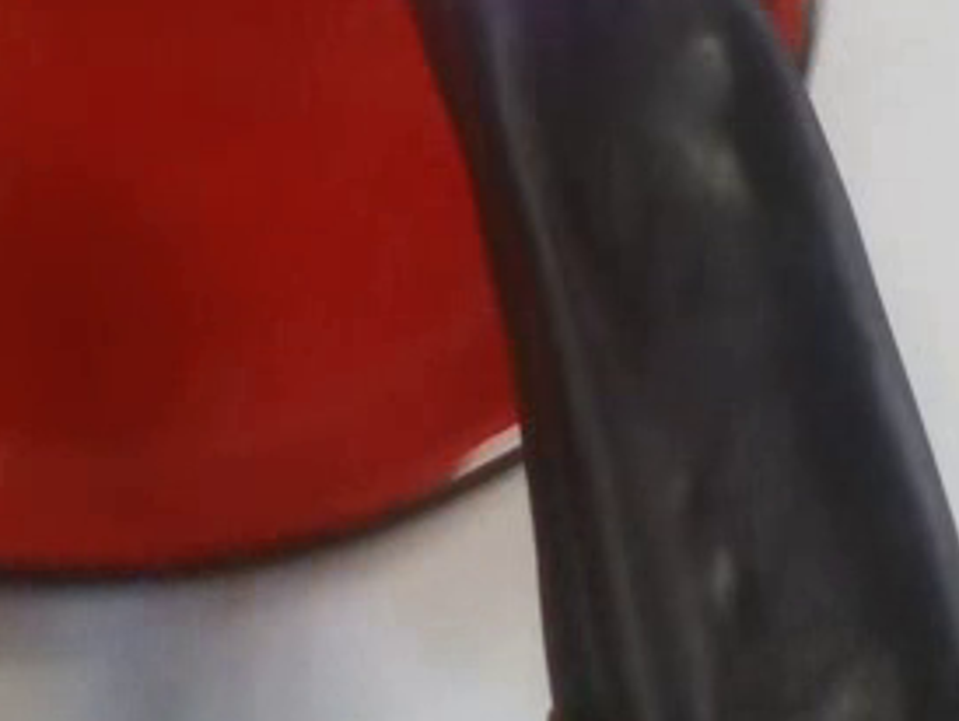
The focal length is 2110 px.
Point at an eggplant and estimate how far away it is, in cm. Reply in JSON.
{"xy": [768, 652], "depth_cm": 16.4}
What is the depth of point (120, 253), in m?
0.353
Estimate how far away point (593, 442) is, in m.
0.170
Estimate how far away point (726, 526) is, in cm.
16.8
